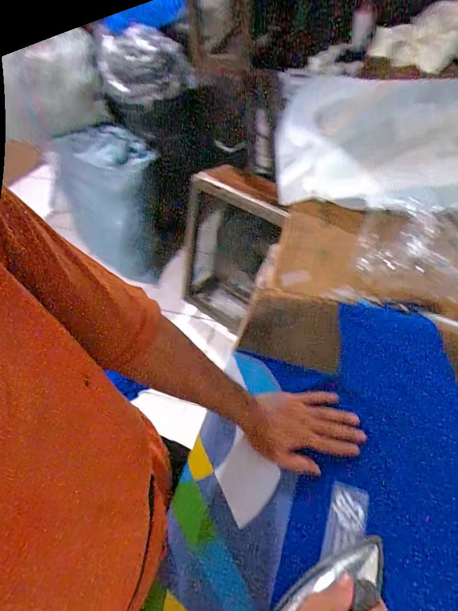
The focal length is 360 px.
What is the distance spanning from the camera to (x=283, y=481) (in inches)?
21.14

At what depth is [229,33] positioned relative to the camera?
124.4 centimetres

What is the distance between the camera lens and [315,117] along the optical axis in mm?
1121

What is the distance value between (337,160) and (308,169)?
0.328 feet

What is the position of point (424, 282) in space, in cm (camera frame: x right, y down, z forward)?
(39.9, -4.7, 73.9)

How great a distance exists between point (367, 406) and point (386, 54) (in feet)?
3.605

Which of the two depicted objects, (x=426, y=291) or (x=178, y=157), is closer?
(x=426, y=291)

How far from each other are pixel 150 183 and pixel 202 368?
48.41 inches

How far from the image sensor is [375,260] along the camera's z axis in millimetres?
753

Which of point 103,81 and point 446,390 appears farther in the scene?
point 103,81

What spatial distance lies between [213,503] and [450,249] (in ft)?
2.353

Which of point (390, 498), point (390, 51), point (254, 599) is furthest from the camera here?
point (390, 51)

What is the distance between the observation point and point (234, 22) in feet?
3.792

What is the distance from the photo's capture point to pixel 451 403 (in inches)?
22.99

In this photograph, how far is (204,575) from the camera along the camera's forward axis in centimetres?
48.2

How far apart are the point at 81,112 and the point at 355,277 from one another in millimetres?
1351

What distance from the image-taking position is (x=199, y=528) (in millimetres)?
516

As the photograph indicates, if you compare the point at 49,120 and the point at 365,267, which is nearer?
the point at 365,267

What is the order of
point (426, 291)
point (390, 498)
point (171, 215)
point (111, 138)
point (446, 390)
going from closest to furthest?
point (390, 498) → point (446, 390) → point (426, 291) → point (111, 138) → point (171, 215)

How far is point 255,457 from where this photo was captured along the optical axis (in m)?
0.603

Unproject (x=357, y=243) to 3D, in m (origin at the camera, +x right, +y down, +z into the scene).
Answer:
(0.288, -0.138, 0.811)

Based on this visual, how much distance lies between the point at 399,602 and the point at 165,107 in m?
1.592

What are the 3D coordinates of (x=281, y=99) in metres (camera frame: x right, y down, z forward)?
(0.183, -0.721, 1.270)
